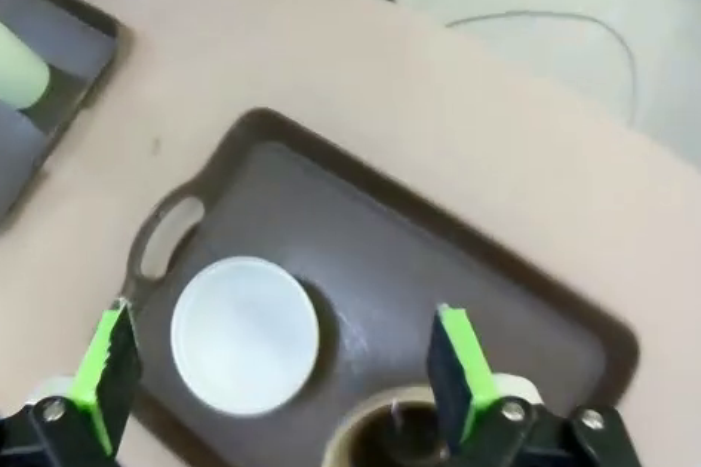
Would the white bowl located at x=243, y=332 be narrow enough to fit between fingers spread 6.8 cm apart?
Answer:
No
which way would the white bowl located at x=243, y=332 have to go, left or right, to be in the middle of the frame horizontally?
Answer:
Right
